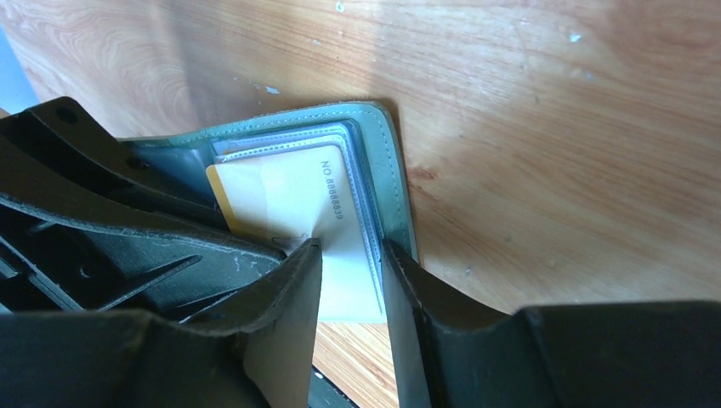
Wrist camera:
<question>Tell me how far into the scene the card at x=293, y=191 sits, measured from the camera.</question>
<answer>5.5 inches, roughly.</answer>
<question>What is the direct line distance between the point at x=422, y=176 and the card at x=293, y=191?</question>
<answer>Looks like 1.9 inches.</answer>
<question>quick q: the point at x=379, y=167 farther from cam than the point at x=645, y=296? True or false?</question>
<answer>True.</answer>
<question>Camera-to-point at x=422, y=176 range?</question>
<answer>Depth: 4.9 inches.</answer>
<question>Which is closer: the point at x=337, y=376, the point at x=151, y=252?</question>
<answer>The point at x=151, y=252, it seems.</answer>
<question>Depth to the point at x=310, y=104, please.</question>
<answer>I'd say 5.7 inches.</answer>
